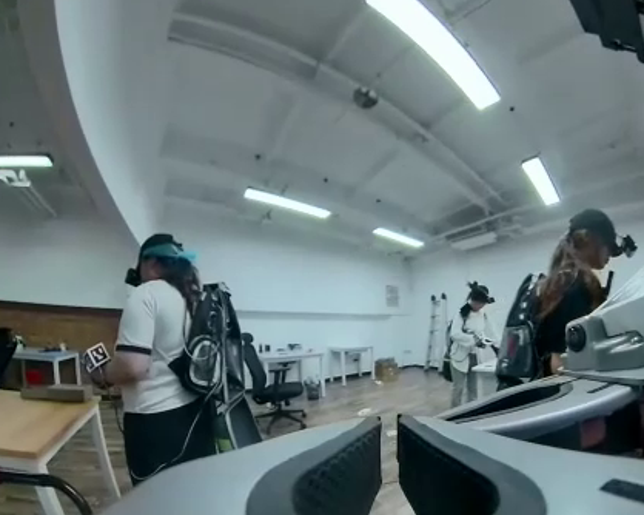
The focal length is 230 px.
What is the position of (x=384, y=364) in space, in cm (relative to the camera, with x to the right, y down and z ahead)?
(132.4, 239.6, 473.3)

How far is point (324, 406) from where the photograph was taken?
310.1cm

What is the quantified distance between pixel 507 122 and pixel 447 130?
2.692ft

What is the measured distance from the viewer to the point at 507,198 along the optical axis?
3.514 meters

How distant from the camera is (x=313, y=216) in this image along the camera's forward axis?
16.004 feet

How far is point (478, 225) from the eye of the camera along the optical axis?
402.3cm

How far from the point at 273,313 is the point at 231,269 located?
1.126m

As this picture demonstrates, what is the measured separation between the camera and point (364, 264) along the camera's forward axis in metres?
5.640

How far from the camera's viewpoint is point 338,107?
104.02 inches

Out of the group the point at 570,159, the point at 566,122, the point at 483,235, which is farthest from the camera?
the point at 483,235

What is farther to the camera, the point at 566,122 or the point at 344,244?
the point at 344,244

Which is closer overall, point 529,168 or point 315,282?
point 529,168

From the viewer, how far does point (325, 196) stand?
400.2cm

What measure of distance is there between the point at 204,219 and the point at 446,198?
4.430 m

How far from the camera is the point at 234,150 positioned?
3.409 meters

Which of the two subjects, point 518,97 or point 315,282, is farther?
point 315,282

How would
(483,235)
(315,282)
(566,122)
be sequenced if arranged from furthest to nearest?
1. (315,282)
2. (483,235)
3. (566,122)

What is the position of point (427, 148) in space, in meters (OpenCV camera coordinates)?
(1.368, -1.565, 2.955)

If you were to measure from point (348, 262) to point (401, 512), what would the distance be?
4827 millimetres

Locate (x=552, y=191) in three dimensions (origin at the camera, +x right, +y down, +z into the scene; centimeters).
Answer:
(290.1, -103.7, 214.2)

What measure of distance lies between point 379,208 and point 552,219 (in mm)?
3233

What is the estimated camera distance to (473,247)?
15.054 ft

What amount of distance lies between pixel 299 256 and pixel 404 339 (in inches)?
137.00
